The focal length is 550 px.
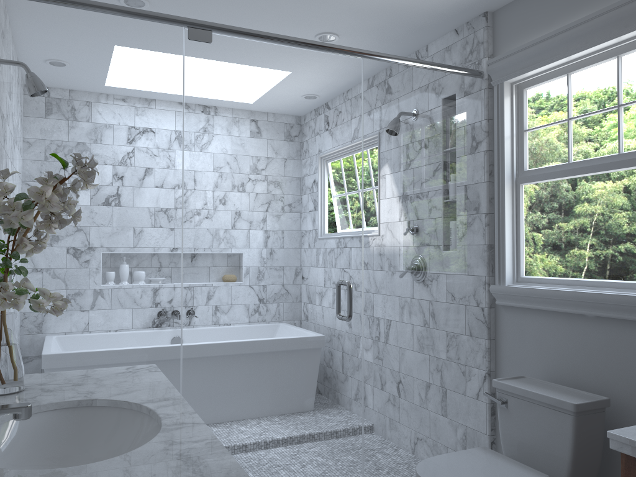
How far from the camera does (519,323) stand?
268cm

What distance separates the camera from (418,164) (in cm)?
632

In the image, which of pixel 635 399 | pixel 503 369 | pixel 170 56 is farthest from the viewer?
pixel 170 56

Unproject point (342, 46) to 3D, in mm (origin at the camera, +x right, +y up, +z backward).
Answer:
(112, 876, -2520)

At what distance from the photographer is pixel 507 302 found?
2712 millimetres

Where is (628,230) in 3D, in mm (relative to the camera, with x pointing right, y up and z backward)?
(7280, 197, -12925)

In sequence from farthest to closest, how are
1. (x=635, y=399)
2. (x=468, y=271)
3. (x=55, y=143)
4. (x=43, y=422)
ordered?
(x=55, y=143), (x=468, y=271), (x=635, y=399), (x=43, y=422)

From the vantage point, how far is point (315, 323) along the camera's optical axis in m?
6.23

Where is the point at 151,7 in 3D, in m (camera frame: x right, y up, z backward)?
(-0.86, 1.18, -2.82)

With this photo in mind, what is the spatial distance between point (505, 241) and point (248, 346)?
3.18m

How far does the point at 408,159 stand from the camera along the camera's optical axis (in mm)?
6389

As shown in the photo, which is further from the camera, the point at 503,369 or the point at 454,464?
the point at 503,369

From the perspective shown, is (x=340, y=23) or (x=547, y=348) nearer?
(x=547, y=348)

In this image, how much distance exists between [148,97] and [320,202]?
8.45 ft

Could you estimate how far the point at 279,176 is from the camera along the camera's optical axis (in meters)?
7.12

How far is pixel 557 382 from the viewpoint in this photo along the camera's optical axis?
8.09ft

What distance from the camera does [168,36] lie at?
6.28 meters

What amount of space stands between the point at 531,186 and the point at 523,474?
44.3 ft

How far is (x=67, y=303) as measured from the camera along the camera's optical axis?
1.68 meters

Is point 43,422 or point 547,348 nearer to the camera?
point 43,422

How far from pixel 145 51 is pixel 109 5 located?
5403 millimetres

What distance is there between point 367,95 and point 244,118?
165 cm

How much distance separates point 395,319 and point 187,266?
8.01ft
